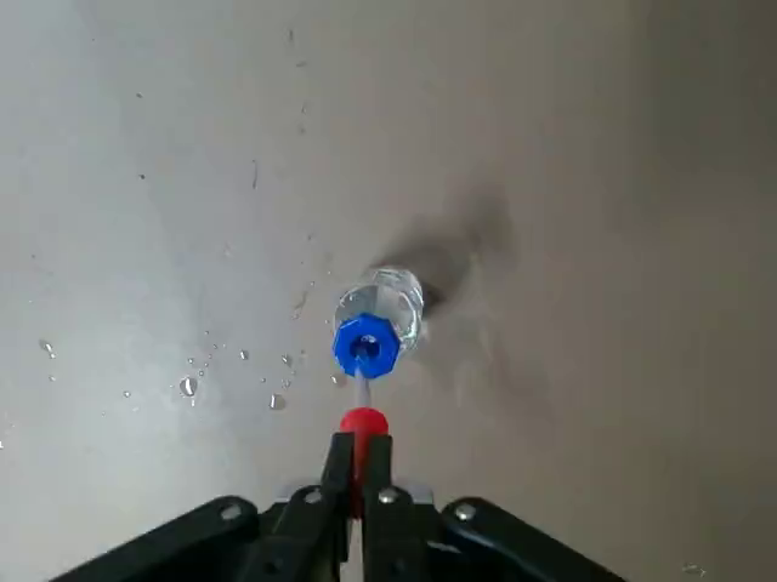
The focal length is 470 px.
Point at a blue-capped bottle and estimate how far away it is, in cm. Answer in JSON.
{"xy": [379, 314], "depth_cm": 26.3}
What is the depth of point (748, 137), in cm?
30.5
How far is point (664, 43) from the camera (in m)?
0.296
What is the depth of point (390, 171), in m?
0.328
